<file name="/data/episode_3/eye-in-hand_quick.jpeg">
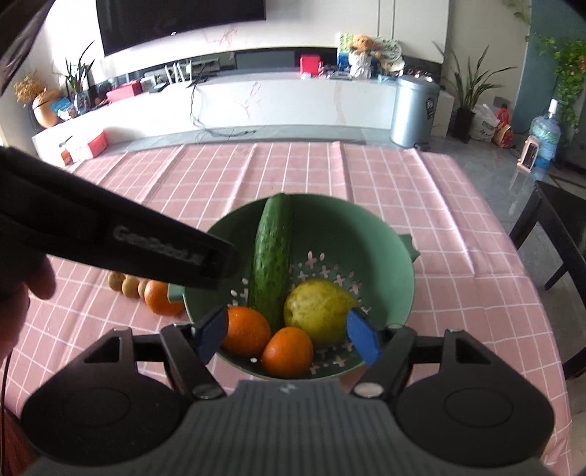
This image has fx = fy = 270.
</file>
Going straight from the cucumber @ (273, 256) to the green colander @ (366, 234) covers 99mm.
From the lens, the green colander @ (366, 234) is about 273mm away.
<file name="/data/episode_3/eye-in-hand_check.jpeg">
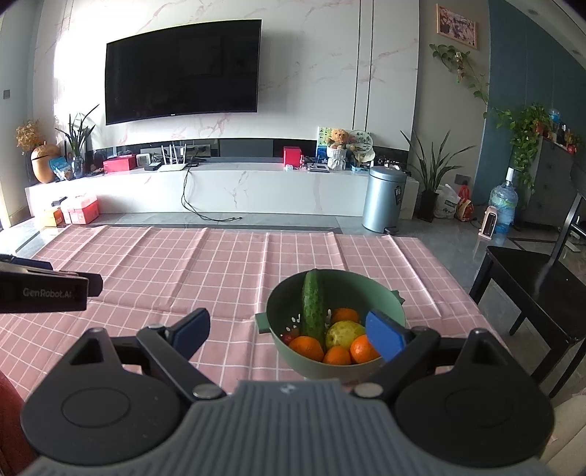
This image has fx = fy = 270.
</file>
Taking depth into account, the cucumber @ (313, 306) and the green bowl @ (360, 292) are 96mm apart.
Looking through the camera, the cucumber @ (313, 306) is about 382mm away.
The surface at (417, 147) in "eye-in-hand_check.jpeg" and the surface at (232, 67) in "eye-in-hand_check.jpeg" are 1499mm apart.
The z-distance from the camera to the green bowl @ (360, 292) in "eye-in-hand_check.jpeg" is 433mm.
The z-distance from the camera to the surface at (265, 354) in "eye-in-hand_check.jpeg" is 380mm.
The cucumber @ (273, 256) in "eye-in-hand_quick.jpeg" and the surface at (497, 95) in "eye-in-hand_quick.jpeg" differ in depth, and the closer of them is the cucumber @ (273, 256) in "eye-in-hand_quick.jpeg".
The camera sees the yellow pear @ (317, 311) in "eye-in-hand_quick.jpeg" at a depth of 217mm.
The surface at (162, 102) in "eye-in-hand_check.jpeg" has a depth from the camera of 1585mm.
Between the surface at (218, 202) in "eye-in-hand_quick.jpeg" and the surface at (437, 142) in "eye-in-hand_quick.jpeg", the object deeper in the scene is the surface at (437, 142) in "eye-in-hand_quick.jpeg".
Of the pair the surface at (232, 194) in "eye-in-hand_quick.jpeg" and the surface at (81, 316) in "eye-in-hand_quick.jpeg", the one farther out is the surface at (232, 194) in "eye-in-hand_quick.jpeg".
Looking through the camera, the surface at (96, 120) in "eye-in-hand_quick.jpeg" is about 1500mm away.
